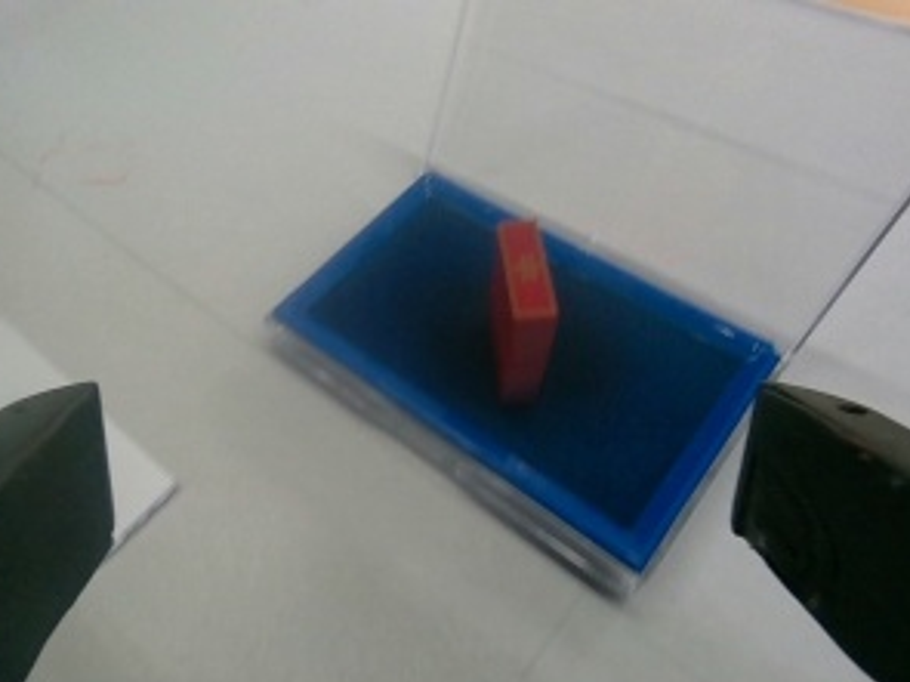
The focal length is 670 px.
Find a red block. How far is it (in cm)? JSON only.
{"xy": [519, 310], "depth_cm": 16.1}
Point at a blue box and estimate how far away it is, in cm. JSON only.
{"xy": [448, 449], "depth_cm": 19.4}
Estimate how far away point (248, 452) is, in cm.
21.2
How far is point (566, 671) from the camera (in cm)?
17.0
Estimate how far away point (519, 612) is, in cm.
17.9
